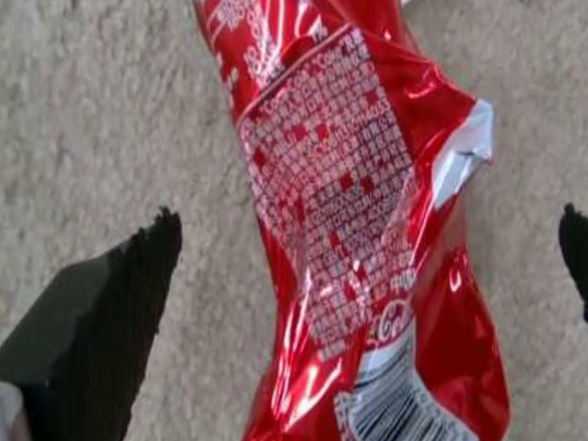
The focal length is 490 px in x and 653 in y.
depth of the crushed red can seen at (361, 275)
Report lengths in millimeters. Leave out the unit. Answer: 99
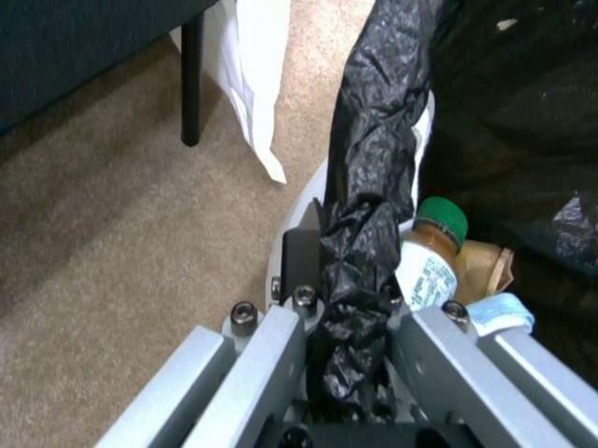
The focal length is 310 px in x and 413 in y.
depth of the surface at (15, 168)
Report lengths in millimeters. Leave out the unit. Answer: 367
